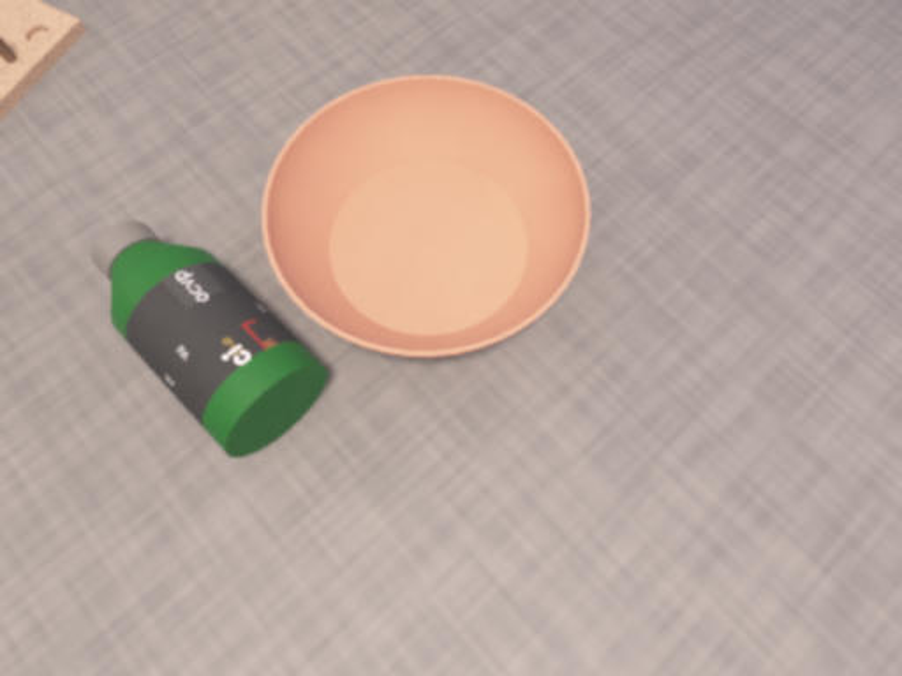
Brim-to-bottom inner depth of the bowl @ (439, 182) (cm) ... 4
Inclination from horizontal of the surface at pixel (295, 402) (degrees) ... 90
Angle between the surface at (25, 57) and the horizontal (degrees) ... 2
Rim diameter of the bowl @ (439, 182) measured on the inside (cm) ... 15
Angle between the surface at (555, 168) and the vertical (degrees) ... 25
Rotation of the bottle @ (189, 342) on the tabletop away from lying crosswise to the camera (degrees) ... 45
